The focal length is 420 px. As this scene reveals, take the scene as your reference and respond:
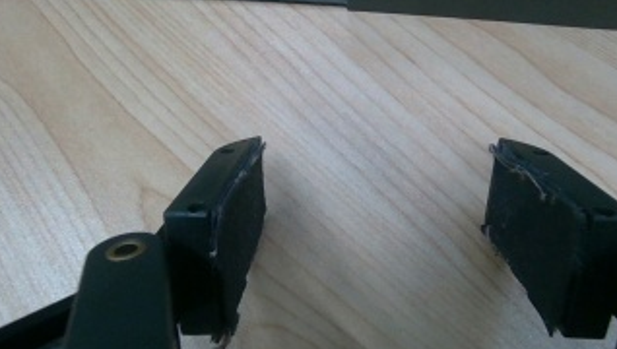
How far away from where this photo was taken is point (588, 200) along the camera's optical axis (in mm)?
60

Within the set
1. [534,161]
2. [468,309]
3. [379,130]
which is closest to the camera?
[534,161]

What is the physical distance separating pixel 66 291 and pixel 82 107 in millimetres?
55

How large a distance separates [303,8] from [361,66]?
0.107 feet

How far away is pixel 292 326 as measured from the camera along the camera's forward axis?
0.319ft

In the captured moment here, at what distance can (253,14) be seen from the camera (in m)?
0.144

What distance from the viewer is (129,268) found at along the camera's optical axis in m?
0.066

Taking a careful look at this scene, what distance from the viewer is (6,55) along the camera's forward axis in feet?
0.463

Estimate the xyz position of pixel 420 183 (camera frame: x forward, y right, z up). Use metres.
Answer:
(0.111, 0.030, -0.002)

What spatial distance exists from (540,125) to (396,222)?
0.053 metres

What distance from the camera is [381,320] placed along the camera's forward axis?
0.096m

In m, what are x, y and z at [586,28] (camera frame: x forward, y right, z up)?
(0.133, 0.094, 0.049)

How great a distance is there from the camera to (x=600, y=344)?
0.090m

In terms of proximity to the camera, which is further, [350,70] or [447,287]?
[350,70]

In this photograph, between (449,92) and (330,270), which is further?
(449,92)

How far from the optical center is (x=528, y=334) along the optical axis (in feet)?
0.304

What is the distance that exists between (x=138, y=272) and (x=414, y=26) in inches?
4.49

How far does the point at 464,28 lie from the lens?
0.136 meters

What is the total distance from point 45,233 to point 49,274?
1.1cm

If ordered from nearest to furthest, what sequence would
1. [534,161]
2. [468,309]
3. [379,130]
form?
[534,161], [468,309], [379,130]

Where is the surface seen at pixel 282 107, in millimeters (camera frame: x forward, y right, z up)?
(125, -8, 20)

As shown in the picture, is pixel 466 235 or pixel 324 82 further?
pixel 324 82
